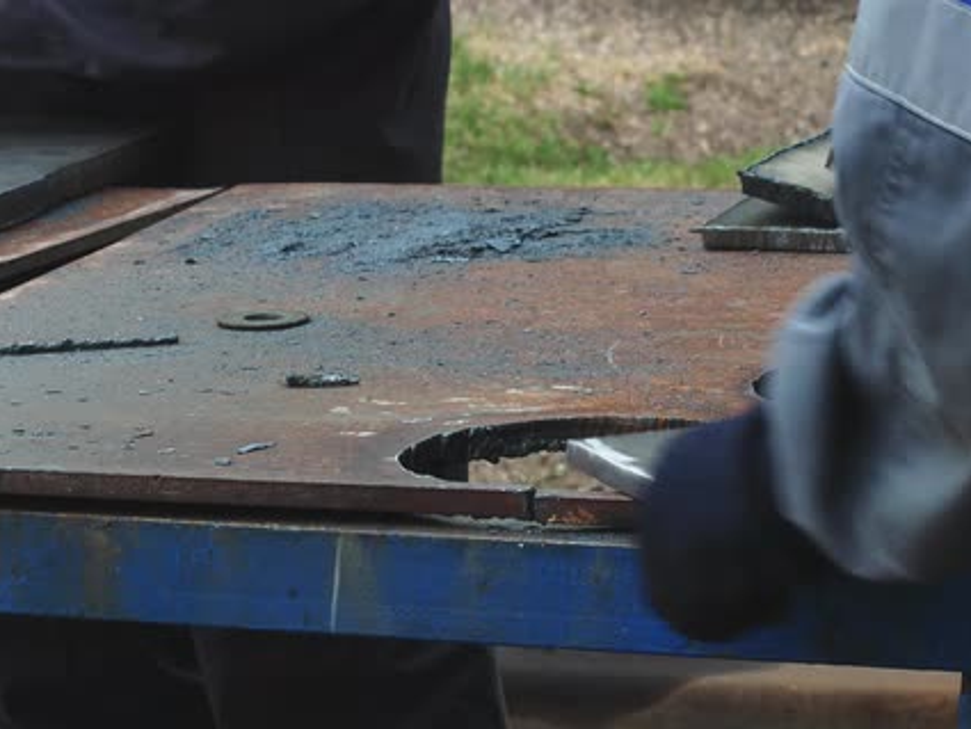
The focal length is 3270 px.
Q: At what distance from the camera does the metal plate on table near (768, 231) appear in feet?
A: About 9.0 feet
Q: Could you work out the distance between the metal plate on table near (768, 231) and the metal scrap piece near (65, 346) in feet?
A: About 2.1 feet
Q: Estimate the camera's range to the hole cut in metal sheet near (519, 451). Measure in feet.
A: About 7.2 feet
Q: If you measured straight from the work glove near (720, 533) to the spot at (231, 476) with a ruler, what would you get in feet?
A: About 1.2 feet
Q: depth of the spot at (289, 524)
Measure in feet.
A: About 6.8 feet
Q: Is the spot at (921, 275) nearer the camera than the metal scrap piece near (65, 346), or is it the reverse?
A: The spot at (921, 275)
